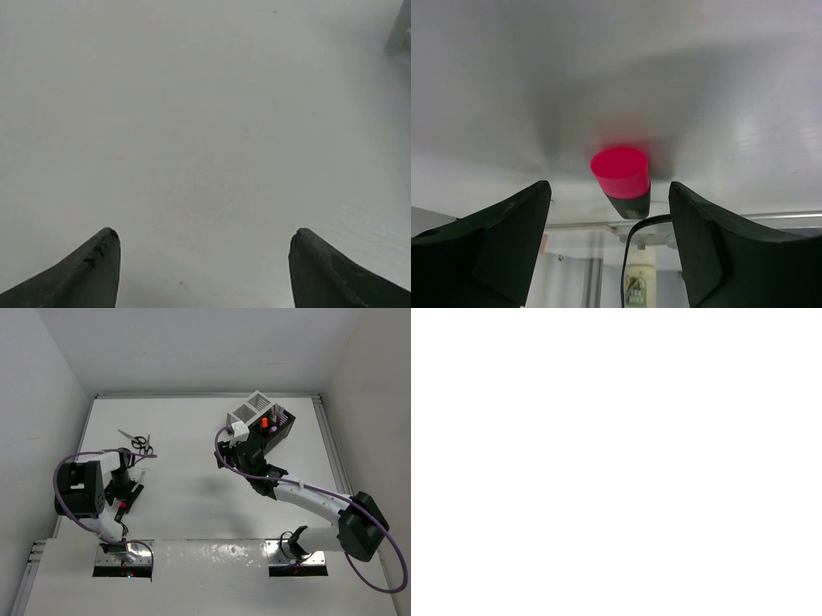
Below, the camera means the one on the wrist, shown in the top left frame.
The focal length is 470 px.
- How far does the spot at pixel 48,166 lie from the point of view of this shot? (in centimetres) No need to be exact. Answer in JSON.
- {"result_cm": 37}
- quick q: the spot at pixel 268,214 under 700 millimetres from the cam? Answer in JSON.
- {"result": true}
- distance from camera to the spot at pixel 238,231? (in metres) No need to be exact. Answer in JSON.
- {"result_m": 0.33}
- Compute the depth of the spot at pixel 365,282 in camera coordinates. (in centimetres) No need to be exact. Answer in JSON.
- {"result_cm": 10}
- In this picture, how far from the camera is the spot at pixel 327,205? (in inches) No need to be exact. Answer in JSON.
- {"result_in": 13}
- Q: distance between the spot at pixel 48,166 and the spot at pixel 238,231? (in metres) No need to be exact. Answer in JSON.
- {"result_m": 0.16}
